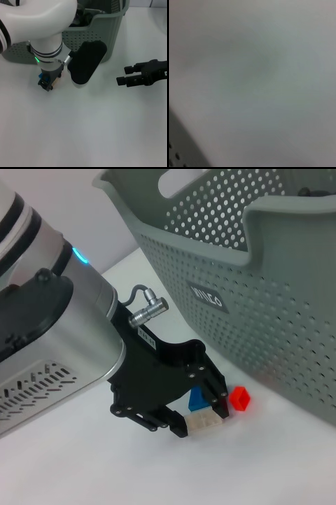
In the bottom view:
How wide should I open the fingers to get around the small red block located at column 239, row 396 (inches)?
0.7 inches
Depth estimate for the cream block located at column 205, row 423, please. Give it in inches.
14.6 inches
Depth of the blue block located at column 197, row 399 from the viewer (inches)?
15.4 inches
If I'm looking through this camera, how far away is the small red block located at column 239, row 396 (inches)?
14.2 inches
